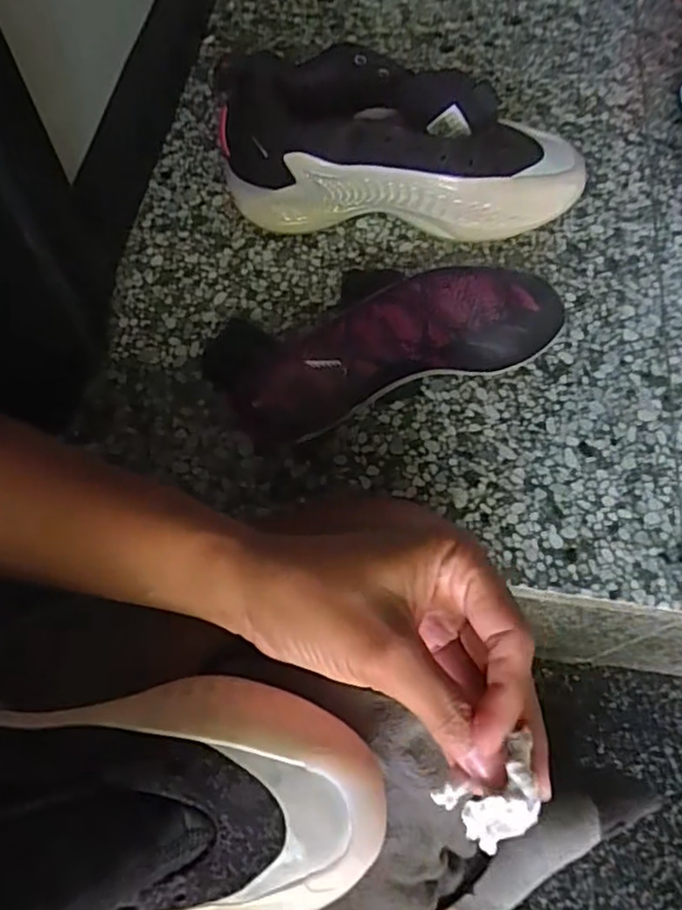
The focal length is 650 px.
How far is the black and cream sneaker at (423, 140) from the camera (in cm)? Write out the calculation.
Edges: (218, 142), (583, 159)
True span across the view ≈ 28.3 cm
Span in the image = √((583 - 218)² + (159 - 142)²) = 365 px
Distance from the camera = focal length · true span / span in the image = 650 · 28.3 / 365 = 50.4 cm
